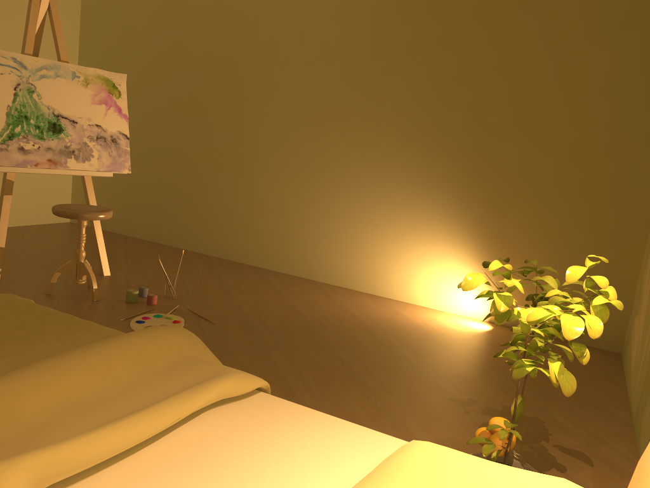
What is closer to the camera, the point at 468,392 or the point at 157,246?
the point at 468,392

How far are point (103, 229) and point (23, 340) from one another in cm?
424

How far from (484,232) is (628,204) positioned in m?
0.94

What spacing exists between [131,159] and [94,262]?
1431 millimetres

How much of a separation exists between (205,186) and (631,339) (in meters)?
3.56

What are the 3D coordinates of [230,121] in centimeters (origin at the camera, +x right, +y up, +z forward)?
(-83, 107, 492)

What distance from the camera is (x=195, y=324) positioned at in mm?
3292

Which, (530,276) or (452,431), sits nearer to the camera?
(452,431)

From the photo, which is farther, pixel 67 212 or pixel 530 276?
pixel 530 276

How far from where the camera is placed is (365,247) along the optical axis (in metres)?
4.50

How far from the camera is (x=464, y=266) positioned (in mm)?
4183

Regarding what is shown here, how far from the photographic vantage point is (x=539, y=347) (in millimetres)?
1543

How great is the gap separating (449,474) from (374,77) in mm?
3709

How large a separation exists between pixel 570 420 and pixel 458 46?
265 cm

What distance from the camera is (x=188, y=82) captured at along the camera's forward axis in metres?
5.07

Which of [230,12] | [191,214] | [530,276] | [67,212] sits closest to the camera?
[67,212]

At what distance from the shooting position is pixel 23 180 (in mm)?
5310

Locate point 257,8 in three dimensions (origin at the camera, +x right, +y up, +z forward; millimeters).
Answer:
(-564, 1962, 4696)

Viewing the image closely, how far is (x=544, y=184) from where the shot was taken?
3889mm

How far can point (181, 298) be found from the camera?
3.74m

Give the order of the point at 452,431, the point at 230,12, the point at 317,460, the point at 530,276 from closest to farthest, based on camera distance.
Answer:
1. the point at 317,460
2. the point at 452,431
3. the point at 530,276
4. the point at 230,12

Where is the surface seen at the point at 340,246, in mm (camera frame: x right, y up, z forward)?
(127, -18, 4596)

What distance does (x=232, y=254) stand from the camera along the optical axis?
5.06 metres
